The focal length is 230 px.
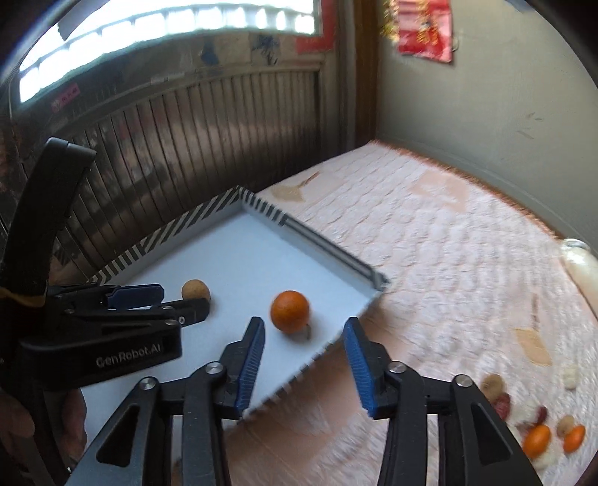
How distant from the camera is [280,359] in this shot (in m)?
0.17

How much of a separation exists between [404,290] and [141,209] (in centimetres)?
39.4

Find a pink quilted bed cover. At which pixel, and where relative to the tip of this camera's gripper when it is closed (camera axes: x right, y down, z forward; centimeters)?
(430, 262), offset (14.3, -4.0, 9.8)

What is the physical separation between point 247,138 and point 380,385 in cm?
46.0

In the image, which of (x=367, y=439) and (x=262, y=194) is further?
(x=262, y=194)

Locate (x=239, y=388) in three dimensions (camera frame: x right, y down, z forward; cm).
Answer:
(-2.0, 4.2, 6.8)

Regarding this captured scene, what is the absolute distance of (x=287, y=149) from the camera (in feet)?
1.62

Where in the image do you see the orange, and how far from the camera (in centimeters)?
(290, 311), 16.3 centimeters

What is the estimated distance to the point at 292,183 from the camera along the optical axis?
35.7 centimetres

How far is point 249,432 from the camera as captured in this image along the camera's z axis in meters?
0.13

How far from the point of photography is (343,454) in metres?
0.12

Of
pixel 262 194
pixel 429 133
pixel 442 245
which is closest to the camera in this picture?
pixel 442 245

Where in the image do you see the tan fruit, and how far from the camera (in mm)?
[195,290], 186 mm

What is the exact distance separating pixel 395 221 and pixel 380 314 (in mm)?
142

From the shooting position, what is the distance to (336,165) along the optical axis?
1.325ft

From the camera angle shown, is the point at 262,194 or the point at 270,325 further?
the point at 262,194

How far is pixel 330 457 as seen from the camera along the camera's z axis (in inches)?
4.51

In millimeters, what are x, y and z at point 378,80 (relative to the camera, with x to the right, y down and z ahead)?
(242, -571, 507)

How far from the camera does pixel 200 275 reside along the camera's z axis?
0.749ft

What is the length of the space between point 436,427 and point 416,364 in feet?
0.19
